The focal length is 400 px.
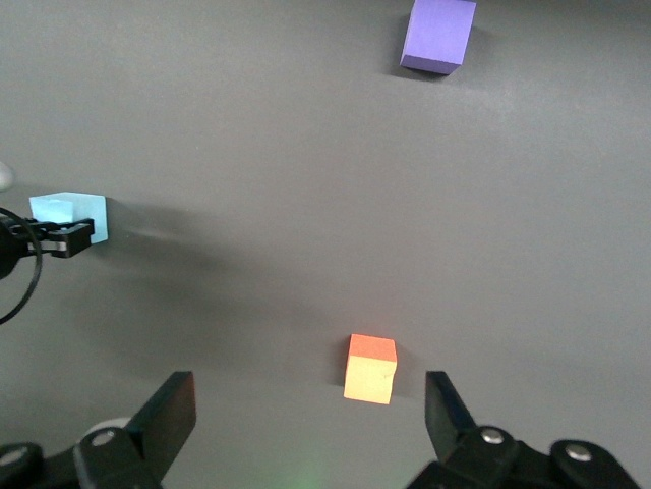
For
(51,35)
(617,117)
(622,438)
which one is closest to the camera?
(617,117)

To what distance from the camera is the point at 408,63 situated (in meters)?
0.450

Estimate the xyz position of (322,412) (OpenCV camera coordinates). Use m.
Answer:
(-0.008, 0.246, 0.581)

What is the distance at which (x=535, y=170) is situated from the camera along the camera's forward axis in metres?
0.483

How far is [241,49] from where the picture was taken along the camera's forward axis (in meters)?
0.481

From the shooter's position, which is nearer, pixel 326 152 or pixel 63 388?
pixel 326 152

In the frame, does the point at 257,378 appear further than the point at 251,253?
Yes

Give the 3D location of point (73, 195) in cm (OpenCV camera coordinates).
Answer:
(-33.9, -6.8, 52.0)

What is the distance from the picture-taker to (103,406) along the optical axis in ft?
2.005

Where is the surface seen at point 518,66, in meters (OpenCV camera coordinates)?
(0.224, -0.211, 0.460)

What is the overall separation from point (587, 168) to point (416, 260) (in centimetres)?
23.5

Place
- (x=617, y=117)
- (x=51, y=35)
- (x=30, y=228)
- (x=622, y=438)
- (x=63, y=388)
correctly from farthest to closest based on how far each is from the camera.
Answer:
(x=63, y=388), (x=622, y=438), (x=51, y=35), (x=617, y=117), (x=30, y=228)

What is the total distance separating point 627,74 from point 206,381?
0.676 meters

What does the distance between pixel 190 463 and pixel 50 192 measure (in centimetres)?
45.9

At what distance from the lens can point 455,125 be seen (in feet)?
1.575

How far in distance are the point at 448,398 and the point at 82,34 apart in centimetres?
59.7

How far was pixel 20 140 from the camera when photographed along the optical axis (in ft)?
1.737

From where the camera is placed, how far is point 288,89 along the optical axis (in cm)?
48.7

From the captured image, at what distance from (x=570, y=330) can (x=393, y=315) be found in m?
0.237

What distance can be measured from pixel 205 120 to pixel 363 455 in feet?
1.737

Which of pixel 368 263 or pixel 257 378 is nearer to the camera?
pixel 368 263

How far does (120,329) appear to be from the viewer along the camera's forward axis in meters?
0.579

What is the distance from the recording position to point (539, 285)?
514 mm
